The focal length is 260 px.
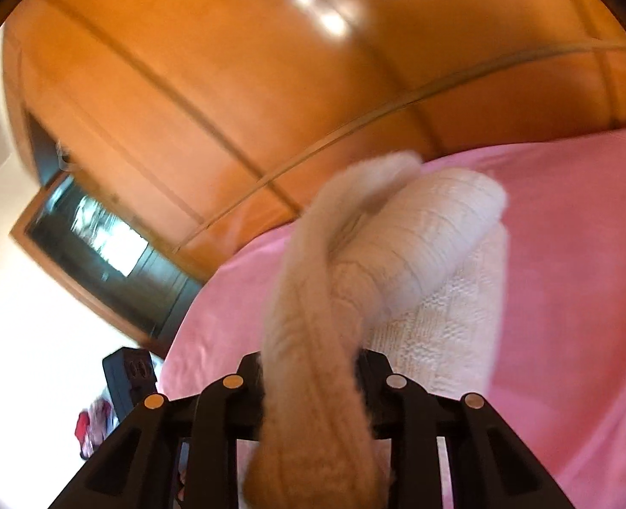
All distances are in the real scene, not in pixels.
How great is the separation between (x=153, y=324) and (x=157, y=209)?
2540 millimetres

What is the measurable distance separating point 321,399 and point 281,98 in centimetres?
49.7

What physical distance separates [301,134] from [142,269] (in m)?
3.15

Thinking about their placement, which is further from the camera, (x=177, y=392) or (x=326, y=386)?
(x=177, y=392)

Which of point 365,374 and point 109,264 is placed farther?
point 109,264

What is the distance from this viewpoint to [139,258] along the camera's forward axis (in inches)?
108.69

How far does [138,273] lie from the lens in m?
2.77

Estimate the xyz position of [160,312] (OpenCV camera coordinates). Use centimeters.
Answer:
(-190.6, 70.8, 285.9)

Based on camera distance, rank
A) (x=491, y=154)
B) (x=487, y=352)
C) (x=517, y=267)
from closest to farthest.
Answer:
(x=487, y=352) < (x=517, y=267) < (x=491, y=154)

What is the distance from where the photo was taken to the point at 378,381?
7.9 cm

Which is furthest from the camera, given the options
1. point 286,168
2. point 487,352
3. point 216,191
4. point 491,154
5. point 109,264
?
point 109,264

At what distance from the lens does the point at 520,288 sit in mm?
189

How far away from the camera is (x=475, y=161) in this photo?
13.70 inches

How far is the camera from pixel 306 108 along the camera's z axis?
0.43 meters

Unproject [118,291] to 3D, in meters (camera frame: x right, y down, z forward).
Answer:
(-2.398, 0.426, 2.594)

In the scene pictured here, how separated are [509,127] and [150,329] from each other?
11.414ft

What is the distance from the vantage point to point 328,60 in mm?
347

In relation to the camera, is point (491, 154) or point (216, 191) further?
point (216, 191)

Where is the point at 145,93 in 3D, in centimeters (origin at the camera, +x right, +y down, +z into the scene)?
(-40.5, -40.4, 46.4)

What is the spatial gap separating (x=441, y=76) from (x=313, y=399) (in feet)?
1.45

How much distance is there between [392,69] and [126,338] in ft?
7.75

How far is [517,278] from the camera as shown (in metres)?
0.20

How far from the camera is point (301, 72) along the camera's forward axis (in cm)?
37.7
